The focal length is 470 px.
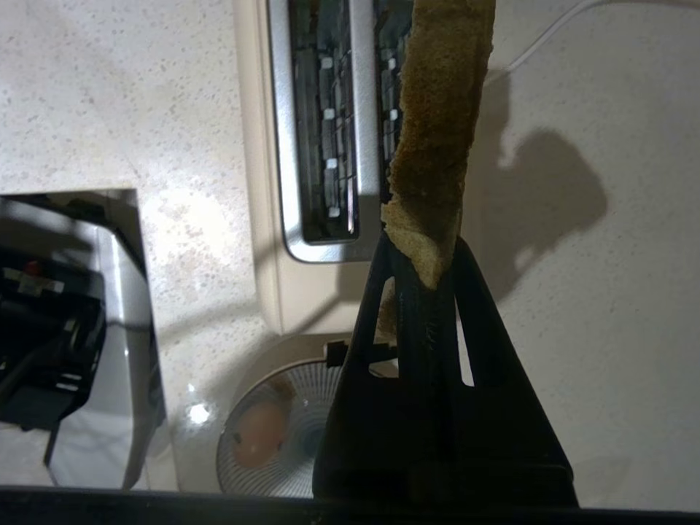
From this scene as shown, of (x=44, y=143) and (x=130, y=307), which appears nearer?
(x=44, y=143)

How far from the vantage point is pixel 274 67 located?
0.761 feet

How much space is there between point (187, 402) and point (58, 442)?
74.0cm

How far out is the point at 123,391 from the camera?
96.9cm

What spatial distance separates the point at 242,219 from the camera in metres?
0.401

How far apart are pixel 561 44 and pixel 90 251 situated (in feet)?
2.883

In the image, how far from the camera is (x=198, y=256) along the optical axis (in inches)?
15.81

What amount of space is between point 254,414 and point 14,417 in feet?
3.174

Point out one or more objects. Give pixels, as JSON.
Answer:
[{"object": "bread", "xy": [440, 131]}]

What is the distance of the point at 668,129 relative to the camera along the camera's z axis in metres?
0.438

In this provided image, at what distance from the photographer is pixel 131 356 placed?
96.8 centimetres

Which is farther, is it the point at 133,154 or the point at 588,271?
the point at 588,271

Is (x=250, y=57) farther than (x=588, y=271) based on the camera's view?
No

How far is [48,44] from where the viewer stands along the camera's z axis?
0.361 metres

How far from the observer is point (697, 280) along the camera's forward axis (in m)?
0.467

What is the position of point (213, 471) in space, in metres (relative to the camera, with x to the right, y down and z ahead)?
(-0.124, 0.190, 0.431)

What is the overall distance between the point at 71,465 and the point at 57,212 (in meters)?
0.509

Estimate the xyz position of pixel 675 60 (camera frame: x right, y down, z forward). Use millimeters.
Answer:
(309, -192, 425)
